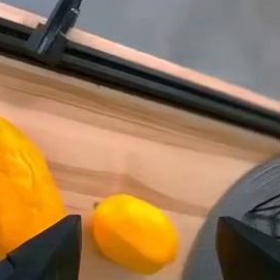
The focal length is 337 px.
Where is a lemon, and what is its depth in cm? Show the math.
Position in the image: (135, 233)
Edge pixels: (93, 216), (176, 252)
Size in pixels = sqrt((176 - 93)^2 + (252 - 216)^2) = 90 px
Physical size: about 6.4 cm
Distance from the camera = focal length * physical size / size in pixels = 337 * 6.4 / 90 = 24.0 cm
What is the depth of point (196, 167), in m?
0.305
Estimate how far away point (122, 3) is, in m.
1.332
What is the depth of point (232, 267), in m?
0.094
